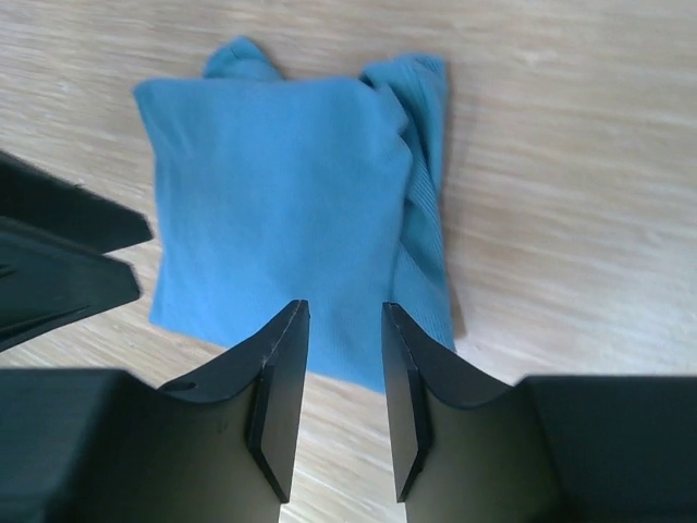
From this vantage point, how far off is pixel [649, 271]? In centimetres, please.
19
Distance from camera to pixel [305, 253]: does it exceed 40 cm?
No.
distance camera pixel [535, 86]
In centimetres, please.
20
